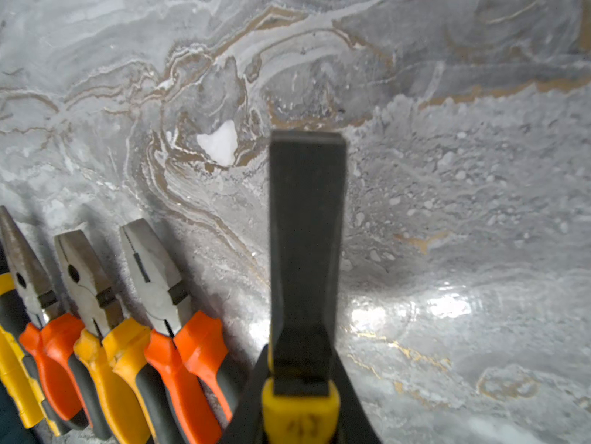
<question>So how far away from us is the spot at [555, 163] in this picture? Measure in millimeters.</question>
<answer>81 millimeters.</answer>
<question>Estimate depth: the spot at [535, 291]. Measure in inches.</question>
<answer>3.6 inches.</answer>
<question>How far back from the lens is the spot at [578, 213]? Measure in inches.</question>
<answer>3.2 inches.</answer>
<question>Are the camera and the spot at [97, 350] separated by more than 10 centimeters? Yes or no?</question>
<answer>Yes.</answer>
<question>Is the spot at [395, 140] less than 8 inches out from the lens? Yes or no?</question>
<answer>Yes.</answer>
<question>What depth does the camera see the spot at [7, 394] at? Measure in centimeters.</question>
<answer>23.6 centimeters.</answer>
